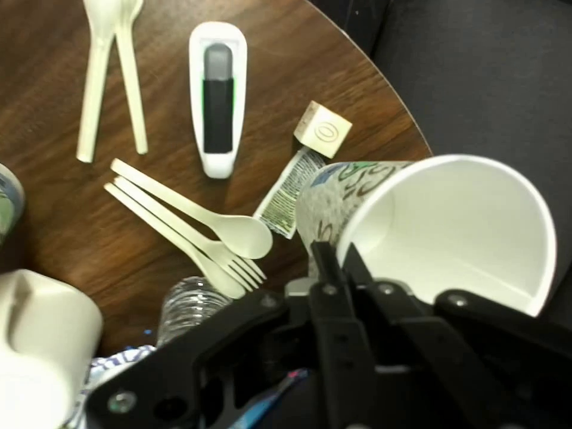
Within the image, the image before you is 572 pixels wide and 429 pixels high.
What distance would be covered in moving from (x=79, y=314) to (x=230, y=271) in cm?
13.3

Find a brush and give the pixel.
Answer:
[198, 90]

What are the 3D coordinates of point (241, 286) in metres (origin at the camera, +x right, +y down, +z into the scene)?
(-0.040, 0.064, 0.387)

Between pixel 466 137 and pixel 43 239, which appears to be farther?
pixel 466 137

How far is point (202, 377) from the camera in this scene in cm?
9.3

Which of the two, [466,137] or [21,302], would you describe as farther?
[466,137]

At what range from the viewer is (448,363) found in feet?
0.301

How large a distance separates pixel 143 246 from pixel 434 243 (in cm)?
24.9

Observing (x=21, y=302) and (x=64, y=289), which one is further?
(x=64, y=289)

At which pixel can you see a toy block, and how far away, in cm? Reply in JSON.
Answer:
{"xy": [323, 130], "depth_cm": 33.2}

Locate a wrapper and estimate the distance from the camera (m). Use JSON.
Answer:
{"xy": [286, 199], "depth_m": 0.370}

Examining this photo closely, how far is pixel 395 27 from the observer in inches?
44.44

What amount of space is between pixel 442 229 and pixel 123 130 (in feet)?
0.804

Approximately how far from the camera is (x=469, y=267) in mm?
204

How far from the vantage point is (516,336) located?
0.109m

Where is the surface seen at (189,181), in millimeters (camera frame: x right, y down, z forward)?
(-81, -27, 358)

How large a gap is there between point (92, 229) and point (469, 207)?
0.964 feet

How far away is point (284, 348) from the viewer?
12.2 centimetres

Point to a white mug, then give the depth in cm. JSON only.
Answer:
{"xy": [64, 316], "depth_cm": 34.3}

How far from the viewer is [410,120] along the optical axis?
1.217ft

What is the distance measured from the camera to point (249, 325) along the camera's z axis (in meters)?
0.110
